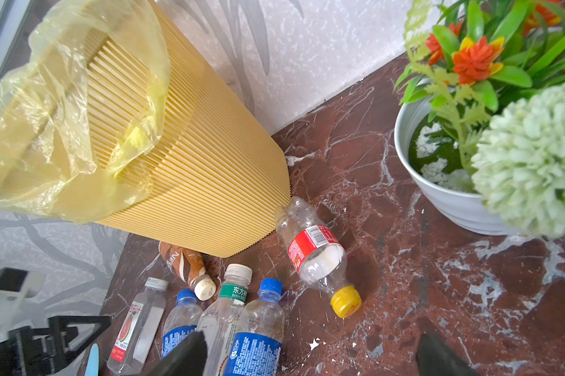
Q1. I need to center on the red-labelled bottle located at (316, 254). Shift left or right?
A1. right

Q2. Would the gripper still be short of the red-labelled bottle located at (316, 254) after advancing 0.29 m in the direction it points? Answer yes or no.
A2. no

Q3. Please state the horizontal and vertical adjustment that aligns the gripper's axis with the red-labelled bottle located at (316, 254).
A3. right: 0.012 m, then down: 0.077 m

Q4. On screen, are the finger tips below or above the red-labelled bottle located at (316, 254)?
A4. below

